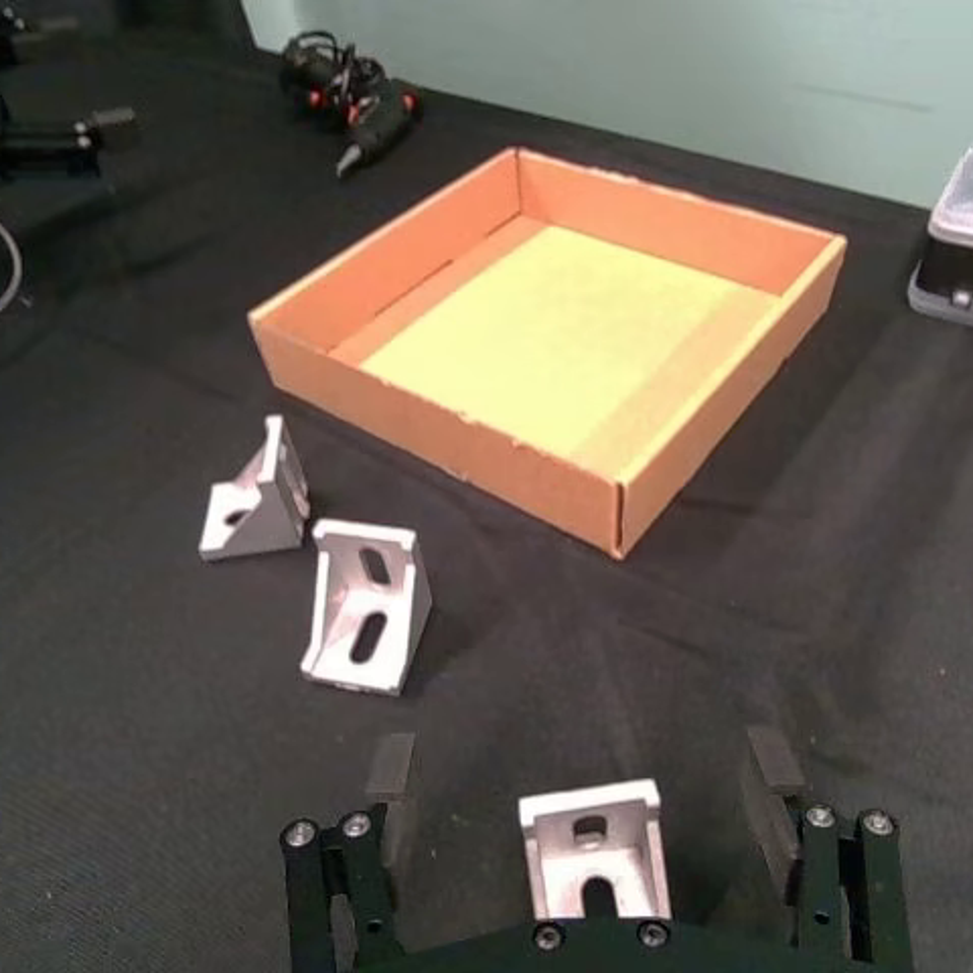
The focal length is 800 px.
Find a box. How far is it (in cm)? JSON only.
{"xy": [481, 455], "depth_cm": 31.4}
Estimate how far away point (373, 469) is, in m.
0.35
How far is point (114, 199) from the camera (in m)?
0.54
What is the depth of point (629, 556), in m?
0.30
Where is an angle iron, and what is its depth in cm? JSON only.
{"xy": [592, 850], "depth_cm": 21.1}
